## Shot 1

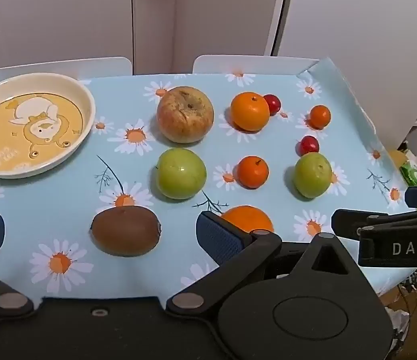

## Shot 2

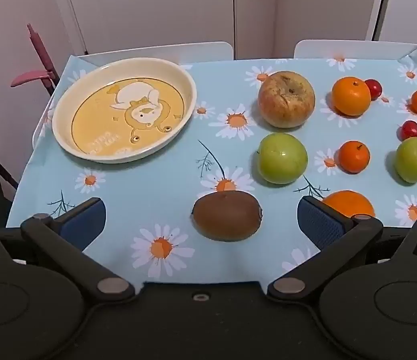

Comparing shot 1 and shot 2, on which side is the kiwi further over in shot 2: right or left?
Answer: right
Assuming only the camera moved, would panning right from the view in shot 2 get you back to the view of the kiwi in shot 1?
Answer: yes
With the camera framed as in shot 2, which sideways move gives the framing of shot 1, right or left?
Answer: right
